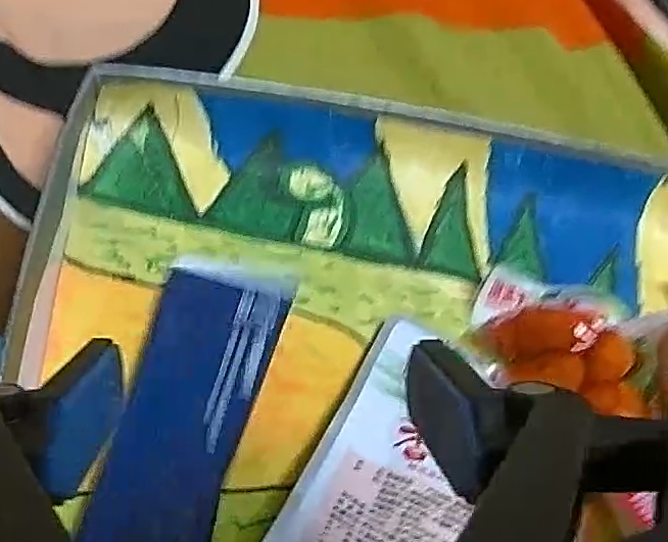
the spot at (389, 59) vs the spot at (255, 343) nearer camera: the spot at (255, 343)
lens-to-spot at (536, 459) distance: 8.7 centimetres
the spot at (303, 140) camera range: 30.4 centimetres
